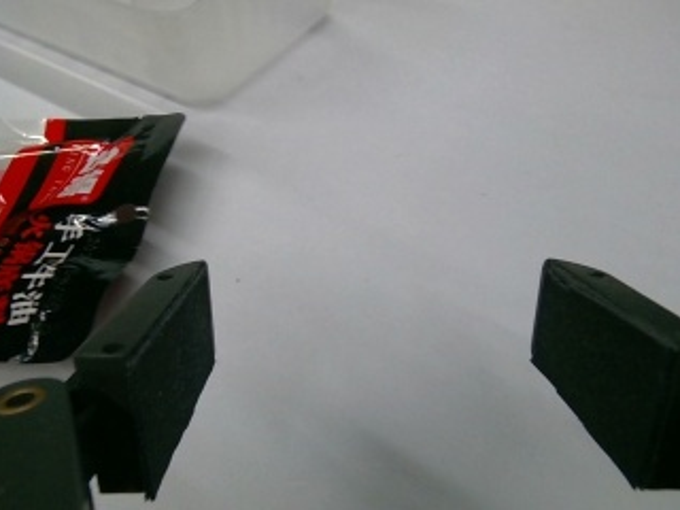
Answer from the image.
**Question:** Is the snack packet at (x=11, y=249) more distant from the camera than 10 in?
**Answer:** no

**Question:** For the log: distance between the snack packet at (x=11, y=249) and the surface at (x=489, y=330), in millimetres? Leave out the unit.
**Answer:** 176

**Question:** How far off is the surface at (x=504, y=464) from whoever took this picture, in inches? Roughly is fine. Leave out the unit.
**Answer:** 5

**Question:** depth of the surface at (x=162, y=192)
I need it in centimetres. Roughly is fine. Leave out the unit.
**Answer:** 20

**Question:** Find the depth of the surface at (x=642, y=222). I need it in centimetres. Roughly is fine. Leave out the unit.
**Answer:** 20

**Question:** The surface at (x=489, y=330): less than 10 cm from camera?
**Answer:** no

